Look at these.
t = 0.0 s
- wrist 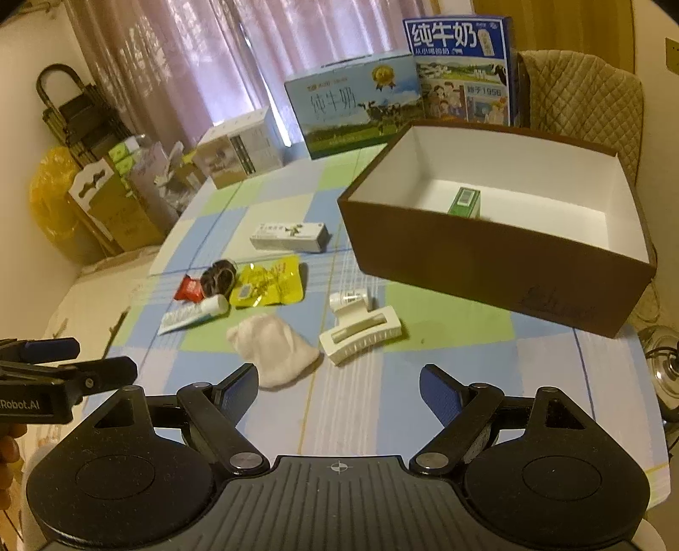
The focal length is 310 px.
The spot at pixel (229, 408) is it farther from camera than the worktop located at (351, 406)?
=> No
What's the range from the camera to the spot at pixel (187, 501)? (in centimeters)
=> The camera sees the spot at pixel (187, 501) at a depth of 4.2 cm.
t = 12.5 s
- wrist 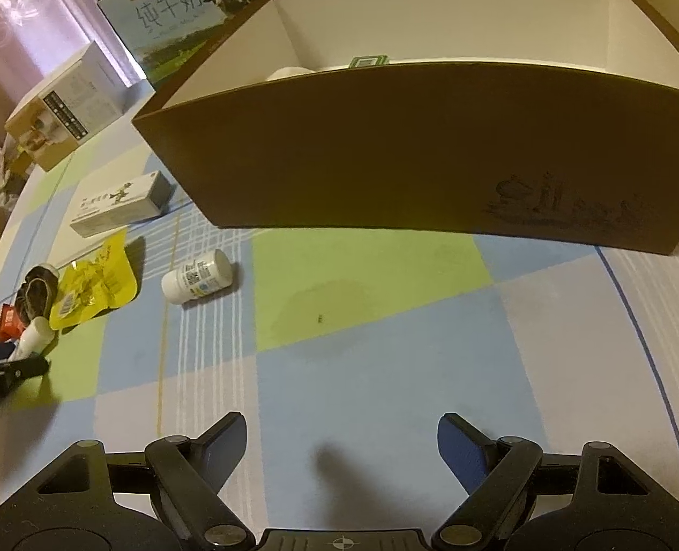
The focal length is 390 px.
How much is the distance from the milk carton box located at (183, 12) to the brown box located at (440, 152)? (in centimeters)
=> As the crow flies, the milk carton box located at (183, 12) to the brown box located at (440, 152) is 50.9 cm.
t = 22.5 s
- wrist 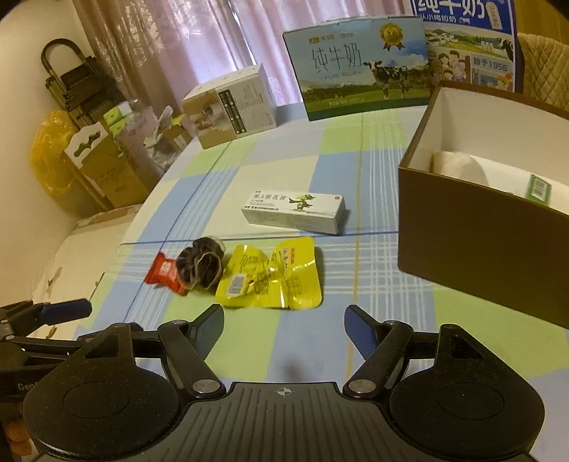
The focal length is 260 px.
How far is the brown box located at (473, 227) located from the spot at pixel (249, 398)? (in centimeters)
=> A string stretched from the brown box located at (473, 227) to the spot at pixel (249, 398) would measure 18.0 cm.
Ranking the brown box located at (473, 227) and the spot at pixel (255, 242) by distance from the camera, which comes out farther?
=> Of the brown box located at (473, 227) and the spot at pixel (255, 242), the more remote from the camera is the spot at pixel (255, 242).
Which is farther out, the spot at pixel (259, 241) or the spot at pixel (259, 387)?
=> Of the pair the spot at pixel (259, 241) and the spot at pixel (259, 387), the one farther out is the spot at pixel (259, 241).
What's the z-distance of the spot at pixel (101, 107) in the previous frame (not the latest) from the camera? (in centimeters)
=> The distance from the camera to the spot at pixel (101, 107) in the previous frame (not the latest) comes out to 53.5 cm.
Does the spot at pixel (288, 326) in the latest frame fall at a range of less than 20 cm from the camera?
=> No
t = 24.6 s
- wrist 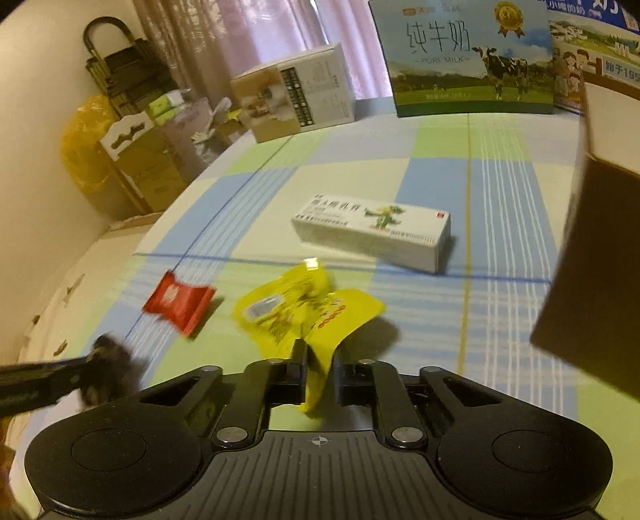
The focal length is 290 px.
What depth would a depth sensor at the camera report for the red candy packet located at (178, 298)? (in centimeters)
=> The depth of the red candy packet located at (178, 298) is 23.4 cm.
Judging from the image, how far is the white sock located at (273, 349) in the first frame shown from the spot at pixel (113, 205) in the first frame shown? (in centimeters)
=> Taking depth into account, the white sock located at (273, 349) in the first frame shown and the spot at pixel (113, 205) in the first frame shown are 125.6 cm apart.
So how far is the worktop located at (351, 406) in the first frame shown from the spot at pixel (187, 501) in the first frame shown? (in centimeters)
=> The 3D distance between the worktop located at (351, 406) in the first frame shown and the spot at pixel (187, 501) in the first frame shown comes to 28.1 cm.
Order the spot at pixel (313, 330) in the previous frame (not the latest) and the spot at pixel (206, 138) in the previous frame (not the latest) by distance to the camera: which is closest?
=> Between the spot at pixel (313, 330) in the previous frame (not the latest) and the spot at pixel (206, 138) in the previous frame (not the latest), the one closer to the camera is the spot at pixel (313, 330) in the previous frame (not the latest).
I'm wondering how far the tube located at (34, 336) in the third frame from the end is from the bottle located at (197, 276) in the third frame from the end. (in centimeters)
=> The vector from the bottle located at (197, 276) in the third frame from the end to the tube located at (34, 336) in the third frame from the end has a length of 20.0 cm.
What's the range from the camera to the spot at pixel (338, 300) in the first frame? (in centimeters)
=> Measured from the camera, the spot at pixel (338, 300) in the first frame is 37.5 cm away.
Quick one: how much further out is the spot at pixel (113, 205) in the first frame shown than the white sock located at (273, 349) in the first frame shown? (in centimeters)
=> Subtracting the depth of the white sock located at (273, 349) in the first frame shown from that of the spot at pixel (113, 205) in the first frame shown gives 75.1 cm.
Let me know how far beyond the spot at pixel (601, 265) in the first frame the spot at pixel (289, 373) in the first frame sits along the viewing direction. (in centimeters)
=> The spot at pixel (289, 373) in the first frame is more remote from the camera than the spot at pixel (601, 265) in the first frame by 12.5 cm.
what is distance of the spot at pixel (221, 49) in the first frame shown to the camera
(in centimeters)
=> The spot at pixel (221, 49) in the first frame shown lies at roughly 117.6 cm from the camera.
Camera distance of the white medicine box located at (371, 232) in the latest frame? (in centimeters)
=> The white medicine box located at (371, 232) in the latest frame appears at a camera distance of 21.1 cm.
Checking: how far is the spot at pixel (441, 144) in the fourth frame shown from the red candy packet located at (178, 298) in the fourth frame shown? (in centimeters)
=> Straight-line distance, the spot at pixel (441, 144) in the fourth frame shown to the red candy packet located at (178, 298) in the fourth frame shown: 33.8 cm.
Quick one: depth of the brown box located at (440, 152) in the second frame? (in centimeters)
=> From where the picture was taken, the brown box located at (440, 152) in the second frame is about 19.6 cm away.
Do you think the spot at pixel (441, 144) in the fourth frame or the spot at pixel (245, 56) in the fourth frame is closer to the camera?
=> Between the spot at pixel (441, 144) in the fourth frame and the spot at pixel (245, 56) in the fourth frame, the lens is nearest to the spot at pixel (441, 144) in the fourth frame.
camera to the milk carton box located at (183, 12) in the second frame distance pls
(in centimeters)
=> The distance between the lens and the milk carton box located at (183, 12) in the second frame is 46.7 cm.
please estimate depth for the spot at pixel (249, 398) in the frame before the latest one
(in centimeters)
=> The depth of the spot at pixel (249, 398) in the frame before the latest one is 5.3 cm.
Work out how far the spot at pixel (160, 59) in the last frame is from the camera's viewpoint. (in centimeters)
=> The depth of the spot at pixel (160, 59) in the last frame is 131.0 cm.
